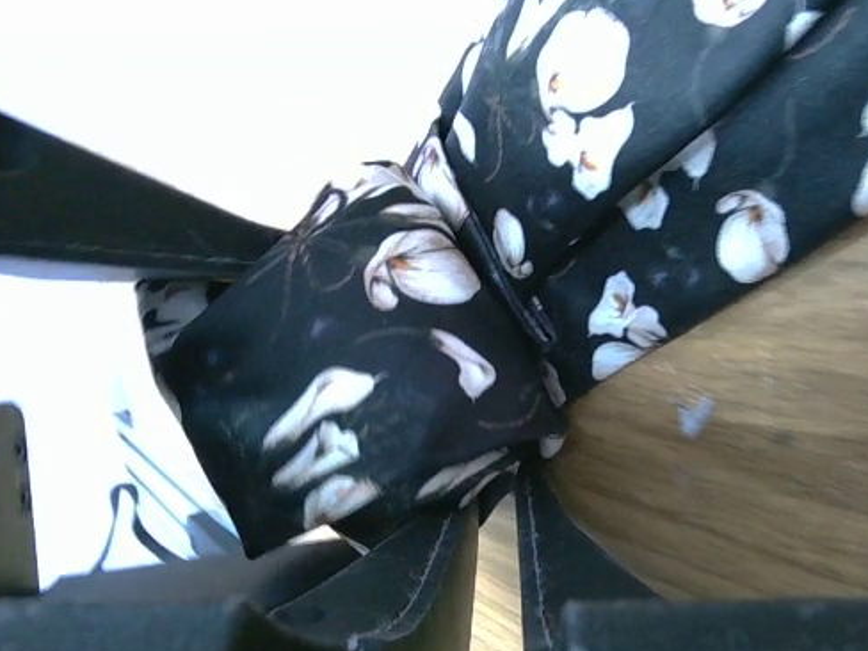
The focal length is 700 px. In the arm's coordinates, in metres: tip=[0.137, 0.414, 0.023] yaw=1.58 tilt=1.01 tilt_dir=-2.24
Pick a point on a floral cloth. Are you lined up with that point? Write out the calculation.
Floral cloth: pixel (653, 136)
Where the gripper would land, going straight down: (497, 485)
Offset right in the picture ≈ 0.043 m
Offset up in the picture ≈ 0.068 m
Picture right, in the arm's axes = (cos(yaw), sin(yaw)) = (cos(1.58), sin(1.58)) = (-0.009, 1.000)
Picture up, in the arm's axes = (-sin(yaw), cos(yaw)) = (-1.000, -0.009)
Move = offset right · picture right + offset up · picture up = 0.043 · (-0.009, 1.000) + 0.068 · (-1.000, -0.009) = (-0.068, 0.042) m
New position = tip + move = (0.137, 0.414) + (-0.068, 0.042) = (0.069, 0.456) m
Distance to move = √((-0.068)² + 0.042²) = 0.080 m
Lined up (within 0.02 m)? 0.080 ≥ 0.02, so no
